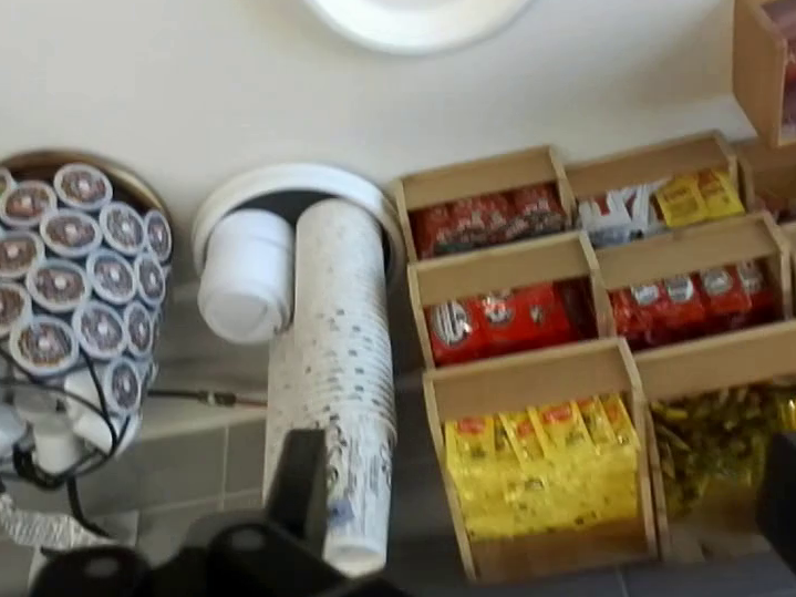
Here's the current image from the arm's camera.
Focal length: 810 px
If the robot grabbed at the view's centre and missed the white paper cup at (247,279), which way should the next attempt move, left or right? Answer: Left
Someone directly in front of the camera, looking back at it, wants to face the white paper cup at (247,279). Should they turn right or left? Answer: Right
